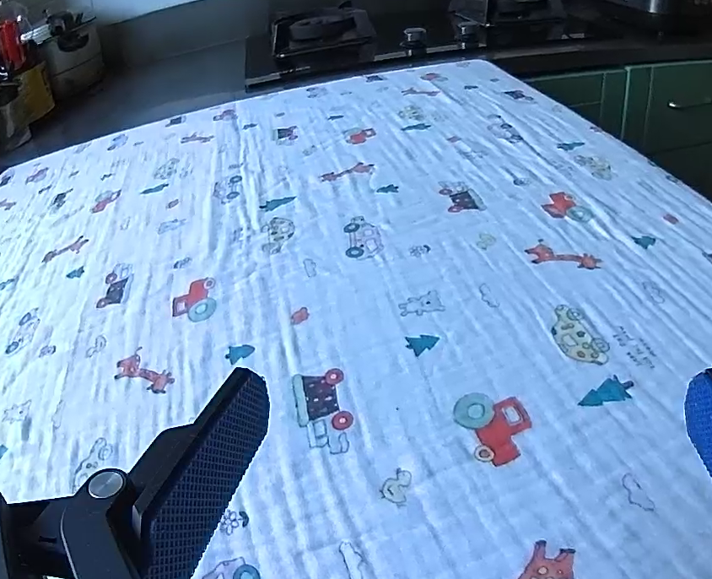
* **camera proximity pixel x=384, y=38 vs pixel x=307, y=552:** Pixel x=307, y=552
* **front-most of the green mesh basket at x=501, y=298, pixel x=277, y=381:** No green mesh basket in view
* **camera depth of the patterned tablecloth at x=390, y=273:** 35 centimetres
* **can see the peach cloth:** False
